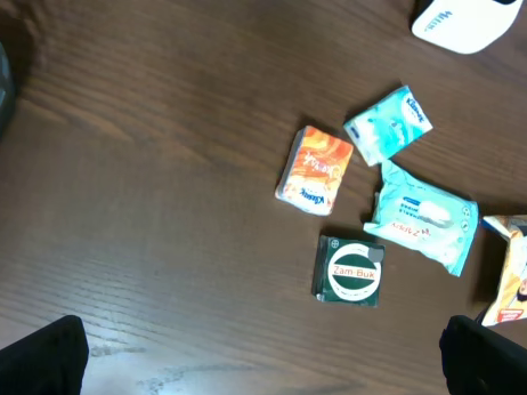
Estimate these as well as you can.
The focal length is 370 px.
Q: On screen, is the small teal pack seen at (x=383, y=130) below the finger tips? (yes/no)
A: No.
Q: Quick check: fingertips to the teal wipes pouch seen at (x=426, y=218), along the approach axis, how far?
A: 0.256 m forward.
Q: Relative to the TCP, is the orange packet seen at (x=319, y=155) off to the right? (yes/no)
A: Yes
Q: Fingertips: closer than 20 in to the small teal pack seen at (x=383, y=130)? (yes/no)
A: Yes
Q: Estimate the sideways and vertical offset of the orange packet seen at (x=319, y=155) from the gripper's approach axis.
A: 0.056 m right, 0.039 m down.
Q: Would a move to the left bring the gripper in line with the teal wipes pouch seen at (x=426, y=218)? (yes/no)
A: No
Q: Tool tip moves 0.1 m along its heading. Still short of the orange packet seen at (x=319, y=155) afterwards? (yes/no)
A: Yes
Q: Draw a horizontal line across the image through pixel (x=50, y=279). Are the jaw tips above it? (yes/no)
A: No.
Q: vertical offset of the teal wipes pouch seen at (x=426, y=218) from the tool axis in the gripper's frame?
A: 0.102 m down.
